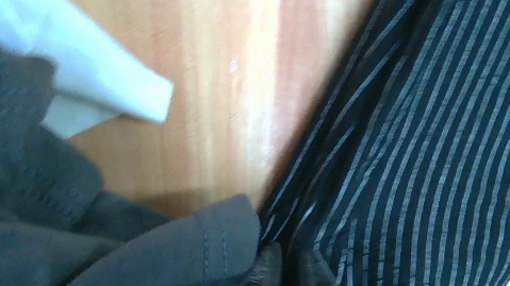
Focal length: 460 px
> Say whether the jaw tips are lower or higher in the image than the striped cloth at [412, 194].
lower
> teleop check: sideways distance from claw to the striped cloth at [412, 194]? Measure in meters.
0.040 to the right
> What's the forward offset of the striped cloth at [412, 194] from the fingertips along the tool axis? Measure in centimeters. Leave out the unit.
1.7
